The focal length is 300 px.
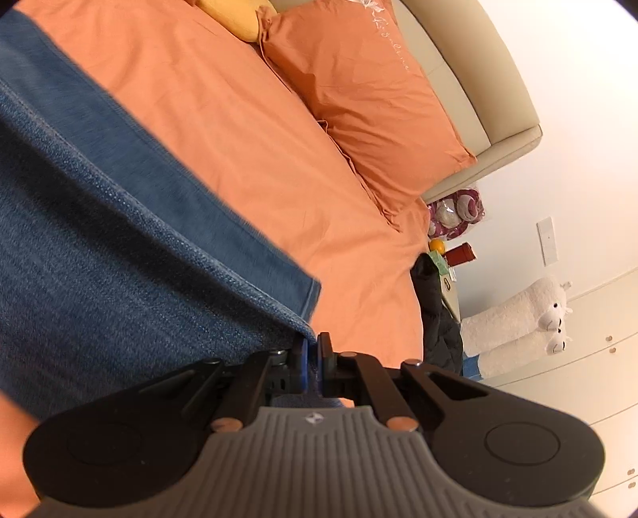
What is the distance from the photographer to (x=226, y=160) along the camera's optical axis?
34.5 centimetres

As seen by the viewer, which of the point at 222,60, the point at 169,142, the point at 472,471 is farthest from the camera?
the point at 222,60

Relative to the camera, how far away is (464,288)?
140.5 cm

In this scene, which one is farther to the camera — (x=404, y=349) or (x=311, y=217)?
(x=404, y=349)

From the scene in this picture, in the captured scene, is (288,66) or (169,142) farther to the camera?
(288,66)

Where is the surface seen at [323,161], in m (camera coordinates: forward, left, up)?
(0.562, -0.008, 0.209)

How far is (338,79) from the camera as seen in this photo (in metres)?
0.547

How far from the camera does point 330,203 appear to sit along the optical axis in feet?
1.702

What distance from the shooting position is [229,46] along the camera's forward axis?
0.446 m

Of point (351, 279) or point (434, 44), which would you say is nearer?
point (351, 279)

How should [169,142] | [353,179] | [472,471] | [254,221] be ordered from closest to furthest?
1. [472,471]
2. [169,142]
3. [254,221]
4. [353,179]

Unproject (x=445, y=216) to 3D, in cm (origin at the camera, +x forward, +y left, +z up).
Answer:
(101.4, -45.8, 18.8)

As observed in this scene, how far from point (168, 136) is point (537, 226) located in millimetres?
1367

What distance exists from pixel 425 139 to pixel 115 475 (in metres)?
0.754

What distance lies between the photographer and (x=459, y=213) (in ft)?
3.293

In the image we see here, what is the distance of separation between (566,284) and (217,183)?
145.9 centimetres

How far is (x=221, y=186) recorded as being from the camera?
0.326 m

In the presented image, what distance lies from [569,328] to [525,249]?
787 mm

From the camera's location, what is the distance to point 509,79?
646 millimetres

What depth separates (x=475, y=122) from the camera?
78.5 cm

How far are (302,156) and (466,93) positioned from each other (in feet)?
2.138

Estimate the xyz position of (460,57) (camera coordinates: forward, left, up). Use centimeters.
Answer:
(65.3, -41.9, 62.9)

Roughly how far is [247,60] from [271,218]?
37.9 cm
